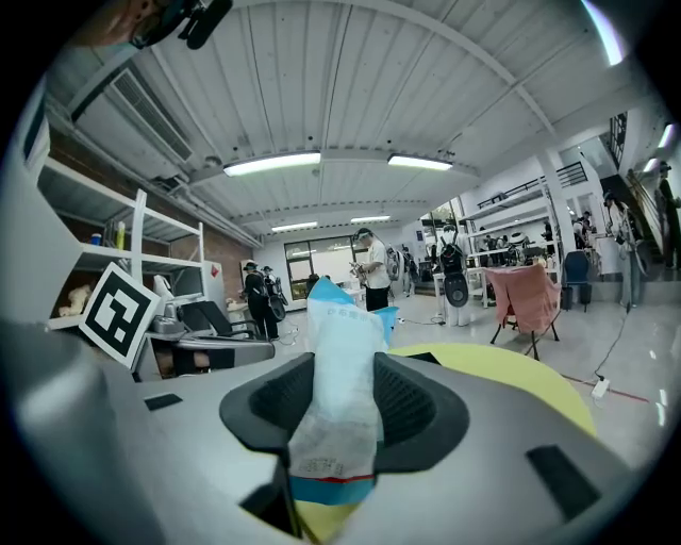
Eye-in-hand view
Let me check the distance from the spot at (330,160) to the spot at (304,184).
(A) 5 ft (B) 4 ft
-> B
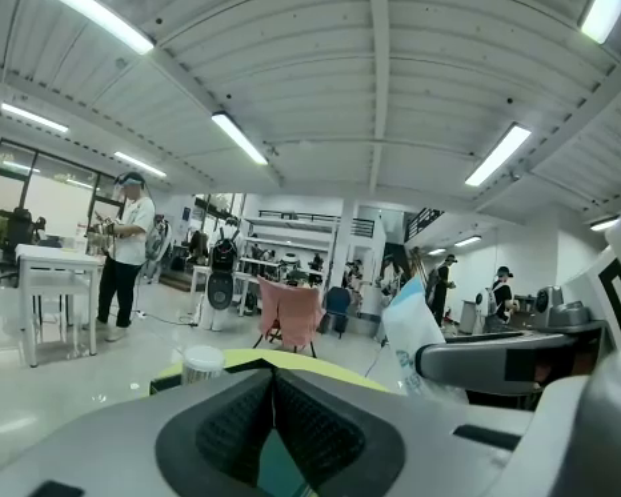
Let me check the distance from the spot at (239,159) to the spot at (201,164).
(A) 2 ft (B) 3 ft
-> B
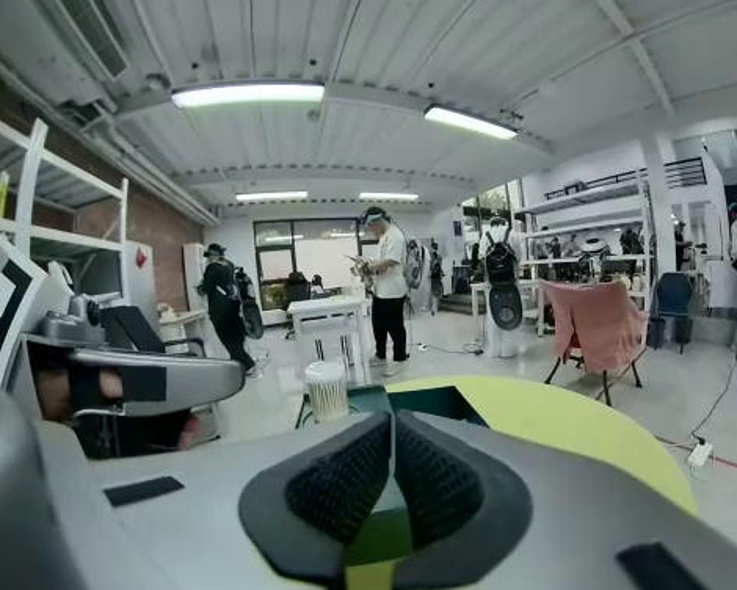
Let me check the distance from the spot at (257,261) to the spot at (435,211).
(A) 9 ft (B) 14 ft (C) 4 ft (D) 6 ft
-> B
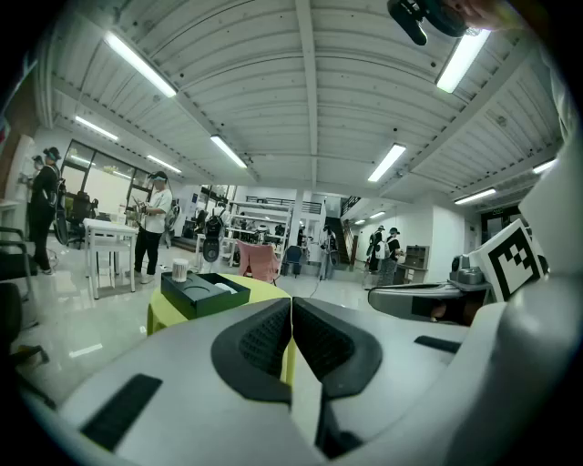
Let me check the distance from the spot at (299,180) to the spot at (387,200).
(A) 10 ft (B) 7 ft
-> A
